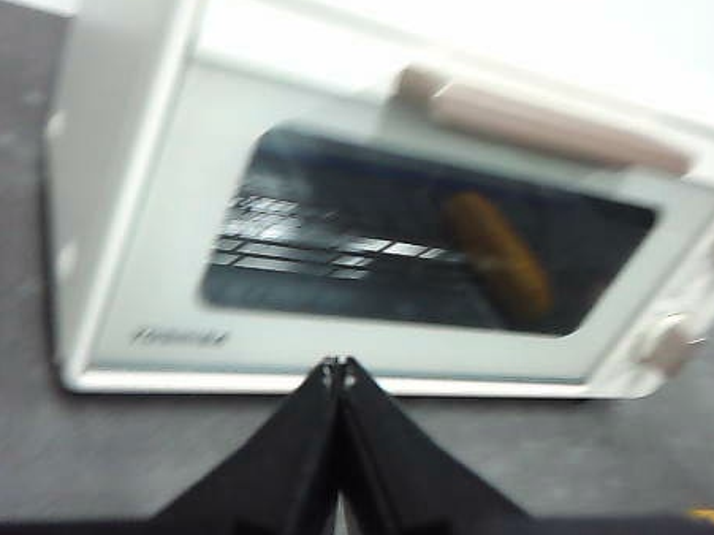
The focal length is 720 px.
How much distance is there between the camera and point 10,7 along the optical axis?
0.63 metres

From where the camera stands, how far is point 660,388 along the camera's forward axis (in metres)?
0.55

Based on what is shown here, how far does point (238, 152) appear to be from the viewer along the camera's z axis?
0.25m

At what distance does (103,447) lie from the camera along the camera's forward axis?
1.002 feet

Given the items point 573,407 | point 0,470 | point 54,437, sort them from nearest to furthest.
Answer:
1. point 0,470
2. point 54,437
3. point 573,407

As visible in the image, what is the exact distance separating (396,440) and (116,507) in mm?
224

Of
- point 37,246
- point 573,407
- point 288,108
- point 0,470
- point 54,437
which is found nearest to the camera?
point 288,108

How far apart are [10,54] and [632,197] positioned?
478mm

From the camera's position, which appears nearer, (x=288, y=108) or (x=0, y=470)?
(x=288, y=108)

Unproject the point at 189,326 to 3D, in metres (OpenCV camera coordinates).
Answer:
(-0.070, 0.025, 0.299)

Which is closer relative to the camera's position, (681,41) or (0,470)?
(0,470)

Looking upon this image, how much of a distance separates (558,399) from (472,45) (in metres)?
0.29

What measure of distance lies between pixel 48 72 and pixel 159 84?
394mm

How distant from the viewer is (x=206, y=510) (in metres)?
0.08

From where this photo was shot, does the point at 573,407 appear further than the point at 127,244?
Yes

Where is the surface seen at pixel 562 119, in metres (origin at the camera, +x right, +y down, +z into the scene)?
(0.075, -0.054, 0.262)

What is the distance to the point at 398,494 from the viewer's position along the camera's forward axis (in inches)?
3.33

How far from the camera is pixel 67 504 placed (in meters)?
0.28

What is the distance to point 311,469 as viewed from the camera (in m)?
0.09

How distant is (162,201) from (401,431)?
0.585ft

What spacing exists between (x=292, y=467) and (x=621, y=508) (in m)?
0.38

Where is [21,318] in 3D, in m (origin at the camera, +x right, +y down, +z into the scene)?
(-0.160, 0.025, 0.342)

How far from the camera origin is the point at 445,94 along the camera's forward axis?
24.2 centimetres
